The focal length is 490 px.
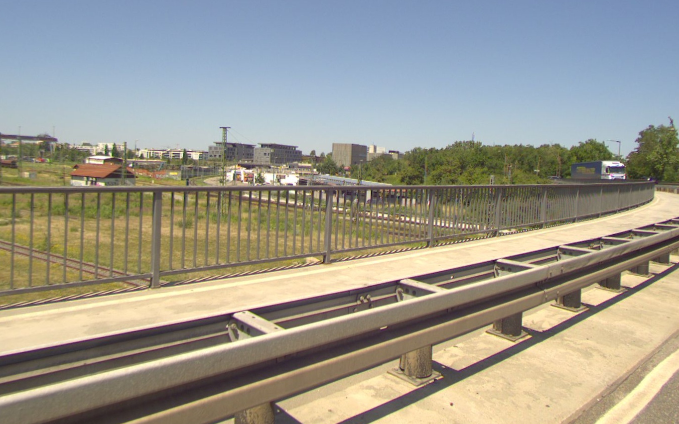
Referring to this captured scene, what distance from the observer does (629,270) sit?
709 centimetres

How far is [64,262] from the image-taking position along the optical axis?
4381 cm

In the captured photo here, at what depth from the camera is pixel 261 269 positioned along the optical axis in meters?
42.6

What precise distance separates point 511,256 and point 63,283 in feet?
116

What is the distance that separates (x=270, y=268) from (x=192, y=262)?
7005 mm

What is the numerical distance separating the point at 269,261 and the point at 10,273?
828 inches

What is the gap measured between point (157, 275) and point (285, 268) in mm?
10744

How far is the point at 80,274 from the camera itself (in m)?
38.2

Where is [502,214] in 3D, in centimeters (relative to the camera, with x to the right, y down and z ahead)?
(319, 4, 997)

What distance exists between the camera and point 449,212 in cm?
860

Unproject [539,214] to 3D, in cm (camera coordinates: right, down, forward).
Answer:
(443, 3, 1130)

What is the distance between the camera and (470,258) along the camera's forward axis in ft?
24.3

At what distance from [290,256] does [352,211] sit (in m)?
43.2

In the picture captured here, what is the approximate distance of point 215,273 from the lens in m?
40.2

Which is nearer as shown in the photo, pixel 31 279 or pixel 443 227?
pixel 443 227

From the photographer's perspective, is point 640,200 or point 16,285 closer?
point 640,200

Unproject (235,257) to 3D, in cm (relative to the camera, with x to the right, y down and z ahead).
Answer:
(-1013, 420, 4810)

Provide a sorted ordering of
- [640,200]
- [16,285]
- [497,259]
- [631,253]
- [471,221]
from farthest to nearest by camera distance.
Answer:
1. [16,285]
2. [640,200]
3. [471,221]
4. [497,259]
5. [631,253]

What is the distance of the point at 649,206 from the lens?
20.5m

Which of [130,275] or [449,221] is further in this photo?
[130,275]

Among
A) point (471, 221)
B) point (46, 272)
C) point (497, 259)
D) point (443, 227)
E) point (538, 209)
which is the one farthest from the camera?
point (46, 272)

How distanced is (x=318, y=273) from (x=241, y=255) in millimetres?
9724

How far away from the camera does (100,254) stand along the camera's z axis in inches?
1814
